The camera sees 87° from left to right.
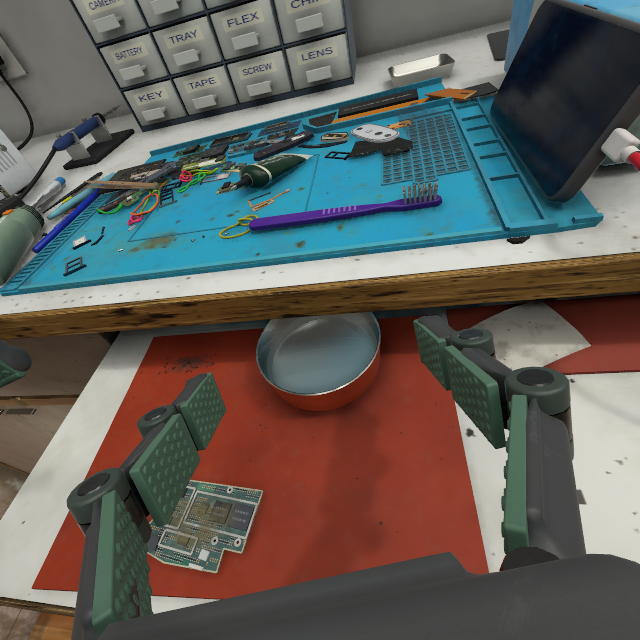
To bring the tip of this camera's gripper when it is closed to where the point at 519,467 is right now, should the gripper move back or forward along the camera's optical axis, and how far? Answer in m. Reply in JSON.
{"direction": "back", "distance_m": 0.097}

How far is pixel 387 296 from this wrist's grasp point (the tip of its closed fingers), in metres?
0.078

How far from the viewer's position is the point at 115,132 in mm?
612

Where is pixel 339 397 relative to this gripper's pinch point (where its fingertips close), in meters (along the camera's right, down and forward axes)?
(0.015, 0.023, 0.055)

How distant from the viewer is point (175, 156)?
0.454m

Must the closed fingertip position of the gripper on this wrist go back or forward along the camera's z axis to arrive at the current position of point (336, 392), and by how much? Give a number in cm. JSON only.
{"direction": "forward", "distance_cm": 4.8}

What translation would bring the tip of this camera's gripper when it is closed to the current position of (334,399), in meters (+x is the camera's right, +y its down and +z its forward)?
(0.011, 0.024, 0.055)

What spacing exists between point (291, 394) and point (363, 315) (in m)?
0.086

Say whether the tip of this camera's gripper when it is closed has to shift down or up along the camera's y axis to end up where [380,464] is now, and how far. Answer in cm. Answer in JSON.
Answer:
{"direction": "down", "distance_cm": 6.0}

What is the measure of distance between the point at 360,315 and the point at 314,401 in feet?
0.266

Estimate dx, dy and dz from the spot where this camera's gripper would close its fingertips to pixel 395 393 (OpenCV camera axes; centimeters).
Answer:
(5.5, 2.3, 6.8)

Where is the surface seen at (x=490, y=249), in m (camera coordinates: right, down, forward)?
(0.104, -0.043, 0.206)

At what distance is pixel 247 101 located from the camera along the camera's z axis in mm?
554

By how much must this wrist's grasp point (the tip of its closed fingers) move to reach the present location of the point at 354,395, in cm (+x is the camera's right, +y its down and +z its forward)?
(2.5, 2.3, 6.3)

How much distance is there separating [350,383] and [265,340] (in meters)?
0.083

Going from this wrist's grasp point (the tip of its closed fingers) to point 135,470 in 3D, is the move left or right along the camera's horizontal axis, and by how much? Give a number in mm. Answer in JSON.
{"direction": "left", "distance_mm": 58}

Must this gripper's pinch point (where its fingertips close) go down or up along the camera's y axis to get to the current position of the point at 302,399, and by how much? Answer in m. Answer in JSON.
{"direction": "down", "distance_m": 0.024}

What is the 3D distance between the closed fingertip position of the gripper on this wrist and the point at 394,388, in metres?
0.092

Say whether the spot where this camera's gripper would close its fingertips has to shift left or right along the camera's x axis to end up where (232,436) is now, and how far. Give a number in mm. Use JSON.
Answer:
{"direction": "left", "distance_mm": 61}

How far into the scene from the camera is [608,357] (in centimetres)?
22.1
